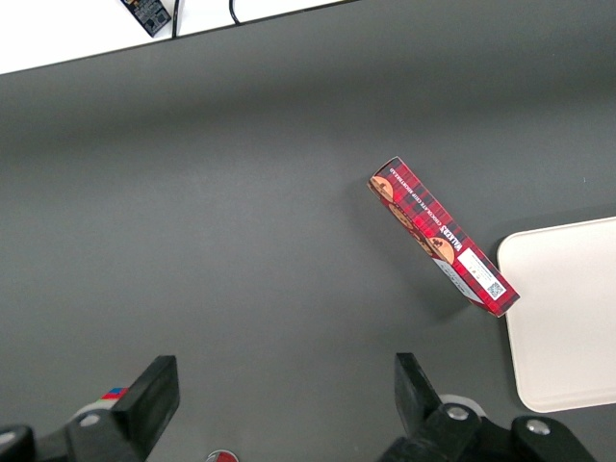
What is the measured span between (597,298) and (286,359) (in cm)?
46.6

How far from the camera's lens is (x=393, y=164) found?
457mm

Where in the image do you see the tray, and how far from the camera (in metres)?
(568, 319), 0.544 metres

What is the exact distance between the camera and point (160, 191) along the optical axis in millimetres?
560

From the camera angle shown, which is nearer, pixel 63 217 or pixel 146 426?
pixel 146 426

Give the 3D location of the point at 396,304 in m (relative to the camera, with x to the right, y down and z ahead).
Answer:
(0.127, 0.102, 0.555)

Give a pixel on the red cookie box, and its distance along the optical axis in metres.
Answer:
(443,236), 0.452 metres

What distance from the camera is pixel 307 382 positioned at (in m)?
0.56

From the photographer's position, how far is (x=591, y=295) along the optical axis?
543 mm

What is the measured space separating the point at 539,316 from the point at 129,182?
2.102 feet

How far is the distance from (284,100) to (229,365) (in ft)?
1.33

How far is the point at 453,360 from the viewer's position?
55.3 centimetres

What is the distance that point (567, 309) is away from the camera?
0.54 m

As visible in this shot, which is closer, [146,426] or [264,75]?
[146,426]

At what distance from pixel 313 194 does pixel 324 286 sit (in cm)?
13.7

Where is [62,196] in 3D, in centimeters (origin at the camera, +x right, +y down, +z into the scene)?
(-37.8, -6.0, 56.4)

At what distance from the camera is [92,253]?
566 millimetres

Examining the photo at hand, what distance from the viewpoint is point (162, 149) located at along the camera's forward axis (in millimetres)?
558
